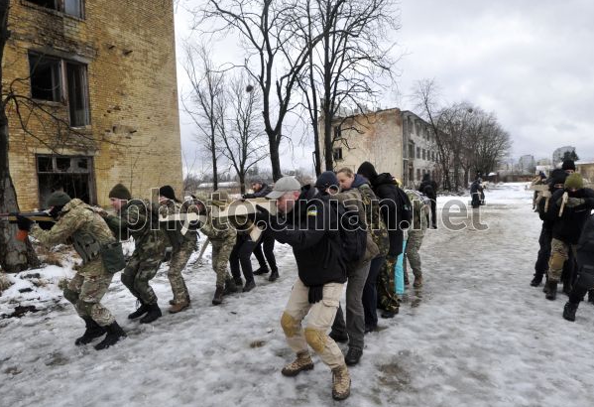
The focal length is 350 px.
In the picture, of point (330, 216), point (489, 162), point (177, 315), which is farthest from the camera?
point (489, 162)

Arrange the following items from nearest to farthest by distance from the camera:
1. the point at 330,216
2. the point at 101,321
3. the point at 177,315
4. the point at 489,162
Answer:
the point at 330,216
the point at 101,321
the point at 177,315
the point at 489,162

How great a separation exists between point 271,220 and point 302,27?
12819 mm

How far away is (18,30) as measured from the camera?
10.3 m

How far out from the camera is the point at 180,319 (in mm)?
4937

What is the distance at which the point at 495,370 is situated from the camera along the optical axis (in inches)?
130

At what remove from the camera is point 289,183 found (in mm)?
2780

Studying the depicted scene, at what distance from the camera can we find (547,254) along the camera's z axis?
5808mm

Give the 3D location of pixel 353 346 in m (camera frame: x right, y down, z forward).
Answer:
(0.57, 1.45, 3.52)

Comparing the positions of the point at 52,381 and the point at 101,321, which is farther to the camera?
the point at 101,321

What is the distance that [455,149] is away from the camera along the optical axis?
39.7 metres

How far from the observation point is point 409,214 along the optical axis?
461 cm

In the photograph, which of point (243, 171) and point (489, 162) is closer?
point (243, 171)

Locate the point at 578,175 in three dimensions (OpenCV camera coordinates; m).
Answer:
(4.02, -0.40, 4.99)

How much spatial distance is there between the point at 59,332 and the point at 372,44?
13.8 m

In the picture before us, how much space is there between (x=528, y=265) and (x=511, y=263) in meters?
0.32

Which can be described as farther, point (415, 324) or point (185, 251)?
point (185, 251)

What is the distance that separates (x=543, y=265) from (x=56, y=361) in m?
7.12

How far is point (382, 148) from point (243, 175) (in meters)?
17.4

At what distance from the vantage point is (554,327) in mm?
4230

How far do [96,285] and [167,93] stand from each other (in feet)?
38.7

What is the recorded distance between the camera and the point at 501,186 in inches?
2223

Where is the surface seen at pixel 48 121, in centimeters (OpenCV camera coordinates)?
(-748, -245, 1093)
